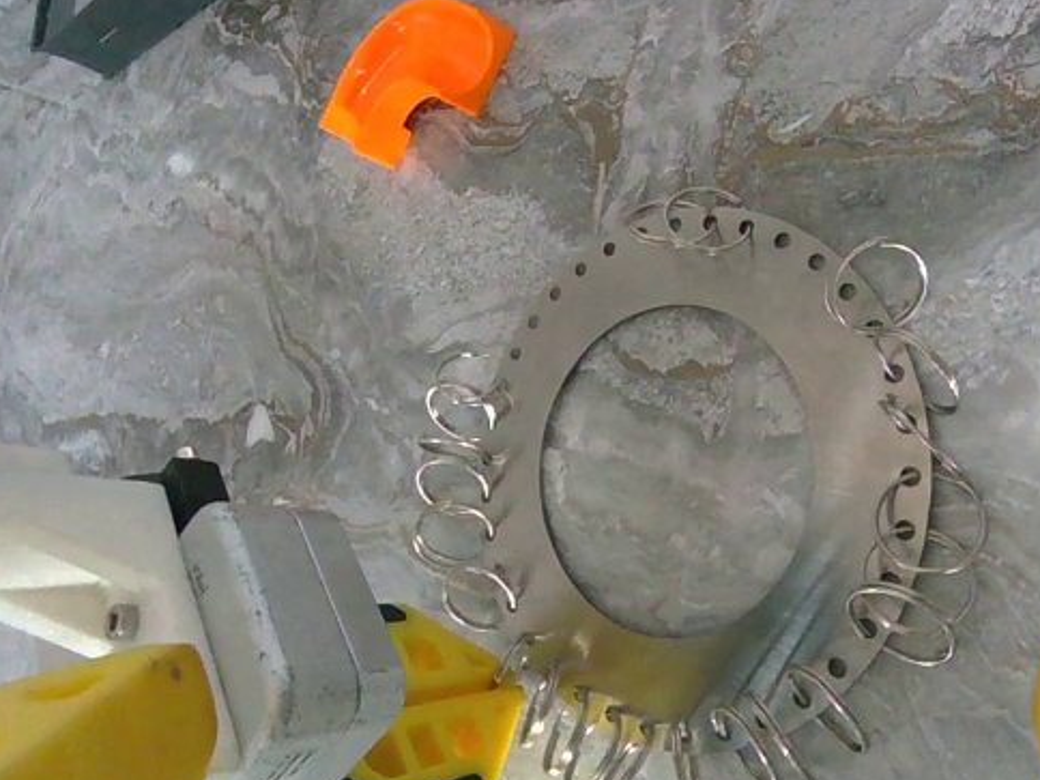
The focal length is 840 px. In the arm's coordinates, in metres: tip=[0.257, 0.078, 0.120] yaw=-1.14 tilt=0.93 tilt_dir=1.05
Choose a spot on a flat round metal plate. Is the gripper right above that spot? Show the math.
Flat round metal plate: pixel (849, 555)
Where the gripper would land: (938, 630)
Gap right in the picture ≈ -0.018 m
Gap up in the picture ≈ 0.016 m
Picture right, in the arm's axes = (cos(yaw), sin(yaw)) = (cos(-1.14), sin(-1.14)) = (0.418, -0.909)
Picture up, in the arm's axes = (-sin(yaw), cos(yaw)) = (0.909, 0.418)
Move = gap right × picture right + gap up × picture up = -0.018 × (0.418, -0.909) + 0.016 × (0.909, 0.418) = (0.007, 0.023) m
Target = tip + move = (0.257, 0.078) + (0.007, 0.023) = (0.264, 0.101) m
Distance to move = √(0.007² + 0.023²) = 0.024 m
Lined up (within 0.02 m)? 0.024 ≥ 0.02, so no
